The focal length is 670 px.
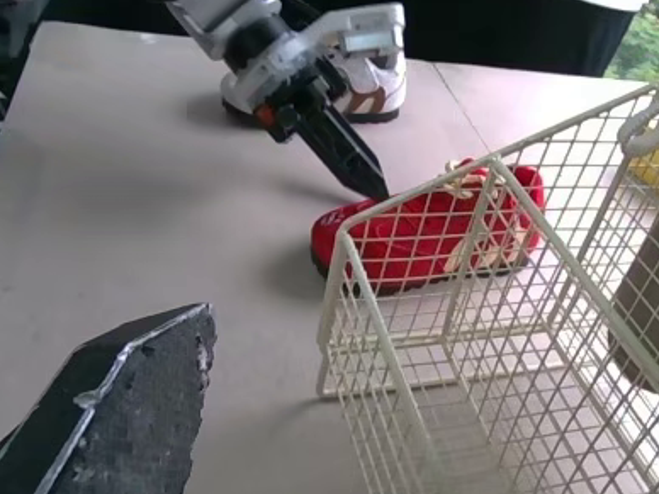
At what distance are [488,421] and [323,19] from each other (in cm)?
28.5

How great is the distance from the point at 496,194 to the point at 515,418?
0.387 ft

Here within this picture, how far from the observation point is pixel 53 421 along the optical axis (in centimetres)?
6.9

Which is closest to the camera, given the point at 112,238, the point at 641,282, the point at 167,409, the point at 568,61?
the point at 167,409

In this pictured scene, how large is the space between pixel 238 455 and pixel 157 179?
22.0cm

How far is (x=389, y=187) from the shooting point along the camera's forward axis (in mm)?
485

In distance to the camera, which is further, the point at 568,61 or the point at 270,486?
the point at 568,61

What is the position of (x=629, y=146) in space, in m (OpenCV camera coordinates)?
(0.125, -0.042, 0.265)

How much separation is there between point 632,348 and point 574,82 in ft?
2.010

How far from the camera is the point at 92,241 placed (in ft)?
1.326

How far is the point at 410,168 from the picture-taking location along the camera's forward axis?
509 mm

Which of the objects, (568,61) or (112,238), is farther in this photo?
(568,61)

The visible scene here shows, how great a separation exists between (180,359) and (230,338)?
0.272 m

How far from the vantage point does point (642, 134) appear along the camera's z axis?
0.869ft

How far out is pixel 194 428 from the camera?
95 millimetres

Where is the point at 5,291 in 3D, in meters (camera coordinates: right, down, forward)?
(-0.168, 0.023, 0.367)

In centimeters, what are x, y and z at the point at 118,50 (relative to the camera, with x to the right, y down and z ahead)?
(-18.2, -17.1, 59.8)

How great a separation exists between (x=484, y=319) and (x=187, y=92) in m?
0.315

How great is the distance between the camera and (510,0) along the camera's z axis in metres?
0.810

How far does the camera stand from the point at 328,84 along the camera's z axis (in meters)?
0.440

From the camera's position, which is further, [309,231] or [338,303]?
[309,231]

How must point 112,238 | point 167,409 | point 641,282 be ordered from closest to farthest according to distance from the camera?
point 167,409 → point 641,282 → point 112,238

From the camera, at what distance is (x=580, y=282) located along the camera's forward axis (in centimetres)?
21.8
